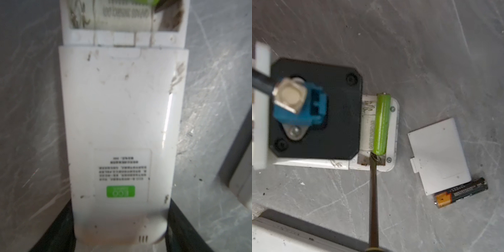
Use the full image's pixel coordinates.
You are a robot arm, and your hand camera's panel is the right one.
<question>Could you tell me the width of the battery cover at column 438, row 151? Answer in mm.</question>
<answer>42</answer>
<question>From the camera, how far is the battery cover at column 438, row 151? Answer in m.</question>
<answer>0.195</answer>
